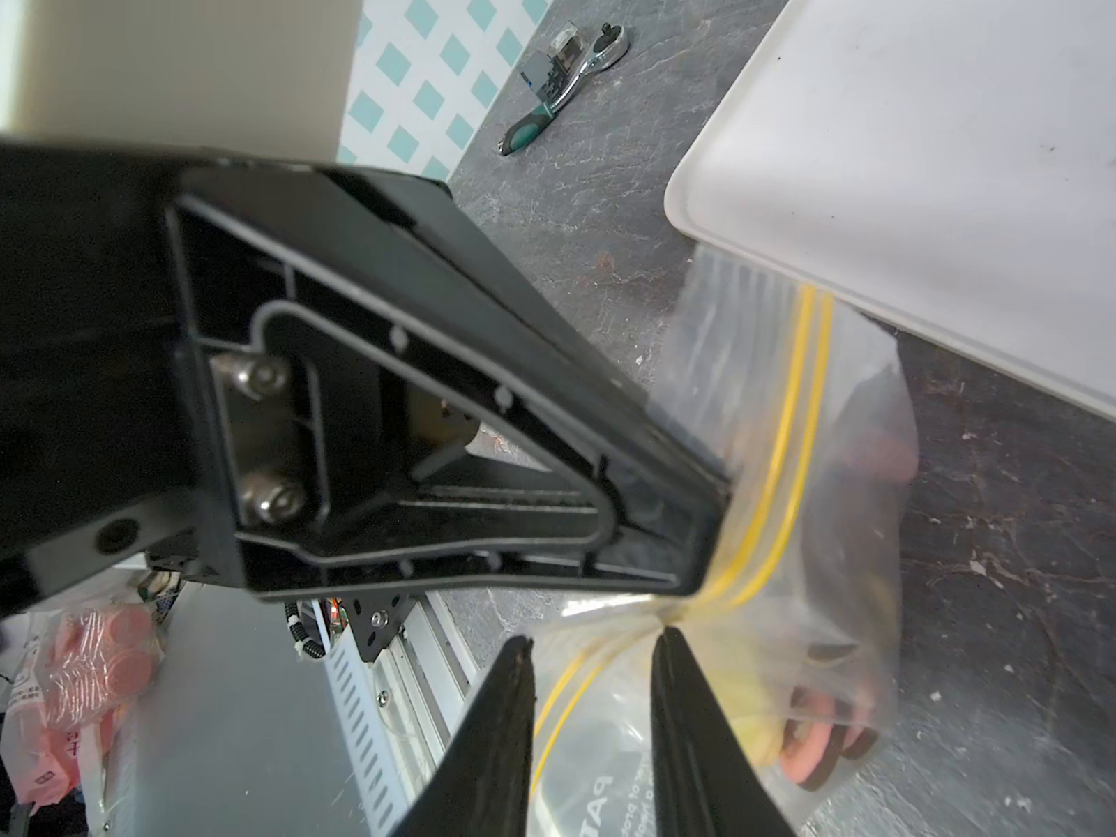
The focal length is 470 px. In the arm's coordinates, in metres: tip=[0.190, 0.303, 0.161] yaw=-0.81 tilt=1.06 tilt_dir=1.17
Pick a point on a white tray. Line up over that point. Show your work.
White tray: at (995, 164)
Going straight down, the gripper lands at: (786, 666)
Error right in the image ~ 0.128 m
Error up in the image ~ 0.193 m
Image right, in the arm's axes = (cos(yaw), sin(yaw)) = (cos(-0.81), sin(-0.81)) = (0.689, -0.724)
Image up, in the arm's axes = (-sin(yaw), cos(yaw)) = (0.724, 0.689)
Move = error right * image right + error up * image up = 0.128 * (0.689, -0.724) + 0.193 * (0.724, 0.689) = (0.228, 0.040) m
Goal = tip + move = (0.190, 0.303) + (0.228, 0.040) = (0.418, 0.343) m
Distance to move = sqrt(0.228**2 + 0.040**2) = 0.231 m
Lined up before the move (within 0.02 m)? 0.231 >= 0.02, so no
